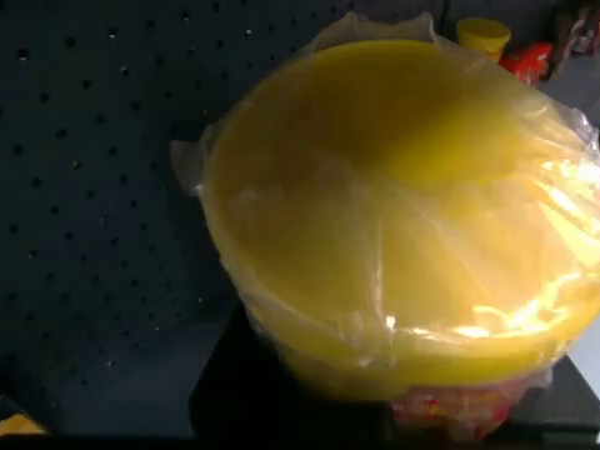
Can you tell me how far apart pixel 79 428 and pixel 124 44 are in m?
0.32

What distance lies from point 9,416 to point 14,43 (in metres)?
0.24

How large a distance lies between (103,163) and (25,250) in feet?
0.25

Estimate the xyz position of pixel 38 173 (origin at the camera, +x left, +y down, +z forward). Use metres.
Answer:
(0.162, -0.032, 0.270)

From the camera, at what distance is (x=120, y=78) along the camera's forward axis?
27.5 centimetres

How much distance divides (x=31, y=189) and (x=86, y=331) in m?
0.14

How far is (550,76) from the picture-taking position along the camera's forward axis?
0.83 meters

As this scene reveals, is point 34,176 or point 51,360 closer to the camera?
point 34,176

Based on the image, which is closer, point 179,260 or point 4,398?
point 4,398

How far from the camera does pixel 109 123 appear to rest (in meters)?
0.28

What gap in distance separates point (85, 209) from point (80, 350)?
13.7 centimetres

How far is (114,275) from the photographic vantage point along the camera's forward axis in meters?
0.35

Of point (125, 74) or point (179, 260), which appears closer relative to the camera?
point (125, 74)

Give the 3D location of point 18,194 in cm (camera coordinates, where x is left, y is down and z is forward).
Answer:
(17.2, -1.9, 26.8)

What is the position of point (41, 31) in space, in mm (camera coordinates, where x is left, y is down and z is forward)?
(137, -103, 233)

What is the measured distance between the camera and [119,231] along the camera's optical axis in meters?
0.33

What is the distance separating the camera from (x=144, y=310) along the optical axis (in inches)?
15.50

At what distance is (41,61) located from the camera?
0.24m

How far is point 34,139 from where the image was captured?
258 millimetres

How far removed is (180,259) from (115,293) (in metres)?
0.06

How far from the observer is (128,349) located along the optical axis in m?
0.40
